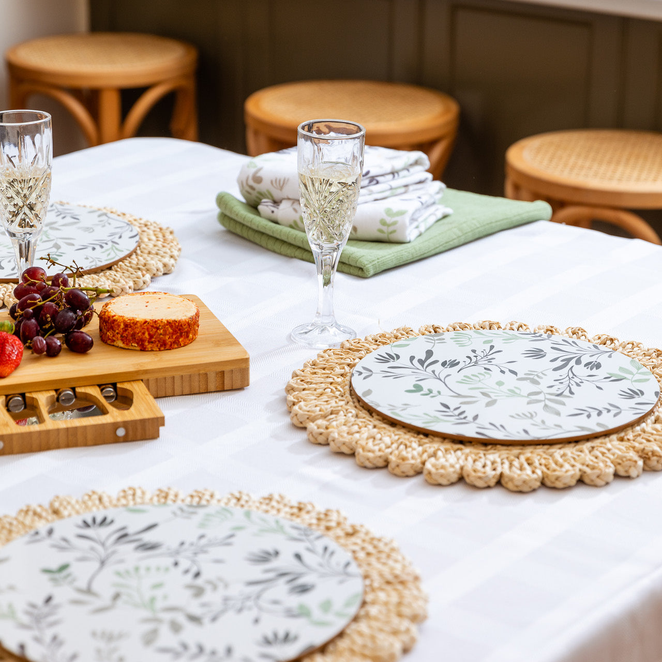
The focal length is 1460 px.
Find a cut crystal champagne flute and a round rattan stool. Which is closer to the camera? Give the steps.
Cut crystal champagne flute: at (328, 213), depth ≈ 138.1 cm
Round rattan stool: at (361, 106), depth ≈ 285.5 cm
Comparison: 138.1 < 285.5
Closer: cut crystal champagne flute
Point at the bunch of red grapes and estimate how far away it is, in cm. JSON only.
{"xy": [51, 313], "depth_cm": 130.9}
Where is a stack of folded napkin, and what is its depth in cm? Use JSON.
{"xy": [388, 179], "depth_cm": 170.5}
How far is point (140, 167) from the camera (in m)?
1.936
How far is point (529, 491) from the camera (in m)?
1.174
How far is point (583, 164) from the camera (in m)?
2.527
